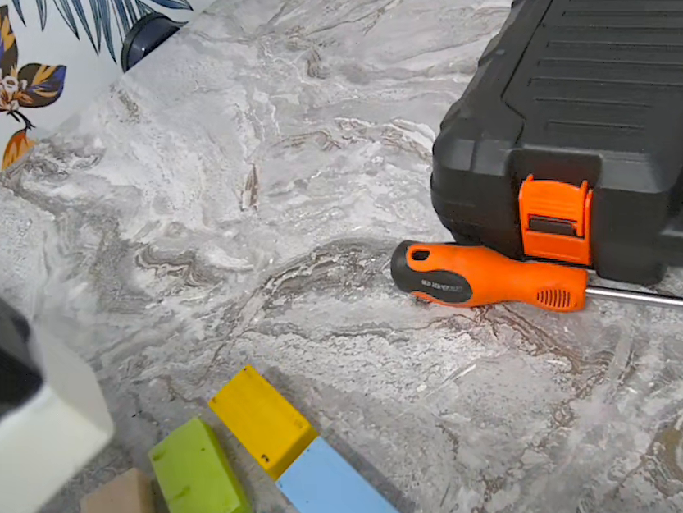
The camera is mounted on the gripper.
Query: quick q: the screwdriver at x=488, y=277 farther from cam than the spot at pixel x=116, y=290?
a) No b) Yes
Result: a
